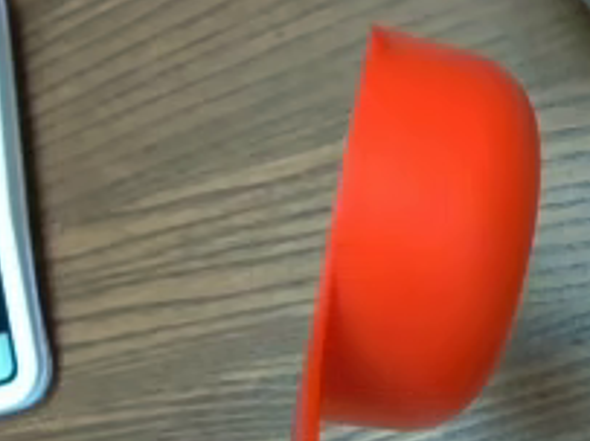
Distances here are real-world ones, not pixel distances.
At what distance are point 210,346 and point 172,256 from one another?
0.116 feet

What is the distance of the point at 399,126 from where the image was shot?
127mm

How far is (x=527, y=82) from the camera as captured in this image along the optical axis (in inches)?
11.51

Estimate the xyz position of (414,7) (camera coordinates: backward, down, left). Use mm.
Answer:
(-316, -70, -40)

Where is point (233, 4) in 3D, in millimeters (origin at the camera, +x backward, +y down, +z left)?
(-343, -76, 21)

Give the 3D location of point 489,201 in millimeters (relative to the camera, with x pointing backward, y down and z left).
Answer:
(-125, -2, -26)

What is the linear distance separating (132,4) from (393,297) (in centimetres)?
26.3

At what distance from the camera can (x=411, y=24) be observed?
314mm

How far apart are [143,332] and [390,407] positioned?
0.629ft

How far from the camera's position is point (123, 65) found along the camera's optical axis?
0.35 meters

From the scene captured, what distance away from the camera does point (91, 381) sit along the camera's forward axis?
1.040 ft

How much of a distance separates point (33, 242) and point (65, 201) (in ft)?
0.06

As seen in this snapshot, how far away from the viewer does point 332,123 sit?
313 mm

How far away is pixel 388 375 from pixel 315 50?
211mm

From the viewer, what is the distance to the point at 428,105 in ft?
0.42

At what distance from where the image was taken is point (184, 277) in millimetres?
316

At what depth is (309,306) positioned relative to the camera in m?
0.30

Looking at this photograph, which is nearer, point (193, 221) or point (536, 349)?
point (536, 349)

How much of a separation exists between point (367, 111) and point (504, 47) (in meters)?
0.18
